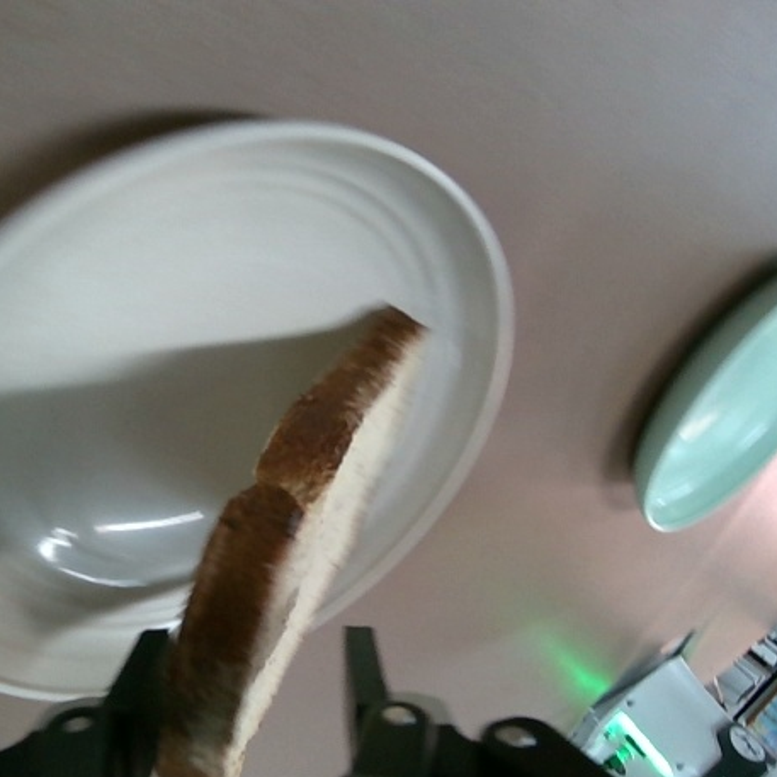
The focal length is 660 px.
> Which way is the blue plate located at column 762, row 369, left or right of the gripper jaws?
Going by the photo, right.
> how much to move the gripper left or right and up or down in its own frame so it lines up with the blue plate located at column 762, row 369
Move 0.31 metres right and 0.07 metres up.
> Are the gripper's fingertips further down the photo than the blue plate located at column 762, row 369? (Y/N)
Y.
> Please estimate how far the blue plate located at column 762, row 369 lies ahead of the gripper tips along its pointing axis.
I'd say 0.26 metres.
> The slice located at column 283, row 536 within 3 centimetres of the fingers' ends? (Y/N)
N
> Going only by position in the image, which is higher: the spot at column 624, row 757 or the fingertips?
In the image, the fingertips appear higher than the spot at column 624, row 757.
